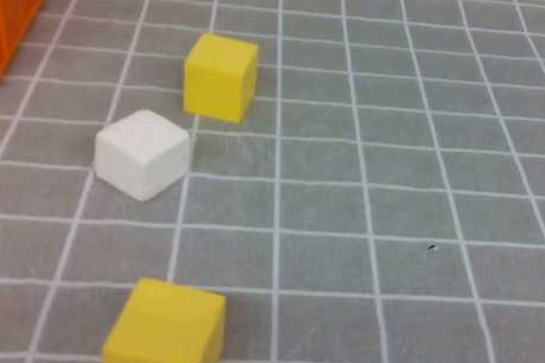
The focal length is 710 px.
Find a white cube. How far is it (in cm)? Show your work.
Pixel: (141, 152)
Opposite edges: (102, 129), (181, 177)
Apparent size = √((181 − 102)² + (177 − 129)²) = 92 px
Physical size ≈ 4.8 cm
Depth = focal length × physical size ÷ apparent size = 710 × 4.8 ÷ 92 = 37.0 cm
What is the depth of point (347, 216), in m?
0.39
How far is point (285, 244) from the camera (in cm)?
36.5
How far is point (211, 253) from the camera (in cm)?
35.3
